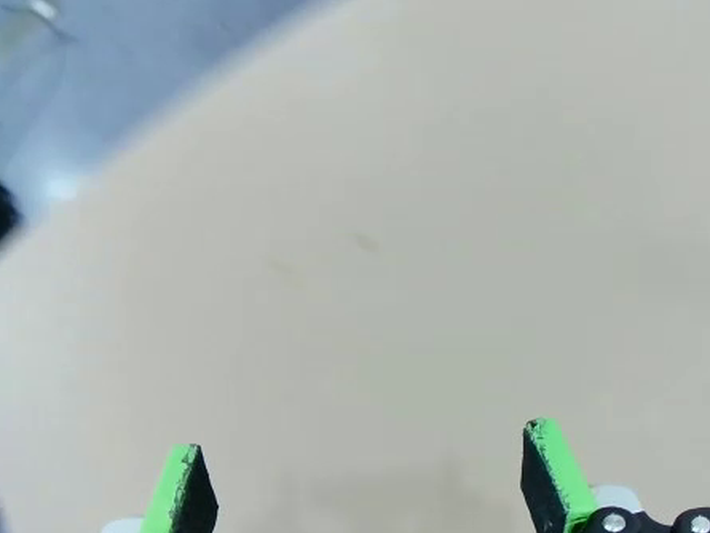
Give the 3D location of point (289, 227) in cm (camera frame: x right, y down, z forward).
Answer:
(-4.6, -2.8, 40.0)

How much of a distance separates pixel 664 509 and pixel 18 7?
2986 mm

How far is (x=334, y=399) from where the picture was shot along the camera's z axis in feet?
1.168

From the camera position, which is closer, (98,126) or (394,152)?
(394,152)

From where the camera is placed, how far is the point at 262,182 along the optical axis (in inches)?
16.37

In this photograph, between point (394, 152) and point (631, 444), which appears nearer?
point (631, 444)

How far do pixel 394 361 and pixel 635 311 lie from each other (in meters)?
0.154

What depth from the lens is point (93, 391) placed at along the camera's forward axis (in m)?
0.405

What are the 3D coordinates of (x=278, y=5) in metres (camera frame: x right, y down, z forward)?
(-0.258, -0.853, 1.749)

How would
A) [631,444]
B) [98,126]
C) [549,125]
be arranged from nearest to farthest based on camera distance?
[631,444] → [549,125] → [98,126]

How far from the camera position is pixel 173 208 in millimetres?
430

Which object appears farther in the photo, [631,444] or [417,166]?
[417,166]

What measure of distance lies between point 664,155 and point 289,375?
0.958ft

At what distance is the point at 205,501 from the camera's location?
13.3 centimetres

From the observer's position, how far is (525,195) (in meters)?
0.363

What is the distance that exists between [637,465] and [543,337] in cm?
9.7

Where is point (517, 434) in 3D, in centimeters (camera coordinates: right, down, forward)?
(9.6, 9.9, 32.0)

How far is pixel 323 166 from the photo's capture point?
40.6 centimetres

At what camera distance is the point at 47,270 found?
450 mm

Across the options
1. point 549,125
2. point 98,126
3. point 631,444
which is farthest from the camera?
point 98,126

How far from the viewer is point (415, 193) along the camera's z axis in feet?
1.254

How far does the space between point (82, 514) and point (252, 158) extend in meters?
0.301

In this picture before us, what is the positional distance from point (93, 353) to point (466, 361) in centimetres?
28.2
